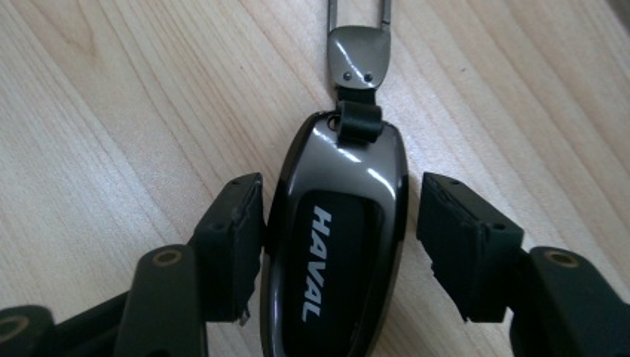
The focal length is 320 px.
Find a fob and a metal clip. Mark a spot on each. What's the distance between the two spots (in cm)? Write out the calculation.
Fob: at (338, 217), depth ≈ 9.3 cm
Metal clip: at (360, 43), depth ≈ 10.4 cm
Offset across the image ≈ 5.5 cm
Depth offset = 10.4 - 9.3 = 1.1 cm
Total distance = √(offset across the image² + depth offset²) = √(5.5² + 1.1²) = 5.6 cm
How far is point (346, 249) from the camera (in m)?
0.091
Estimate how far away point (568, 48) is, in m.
0.110
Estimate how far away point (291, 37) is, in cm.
11.3
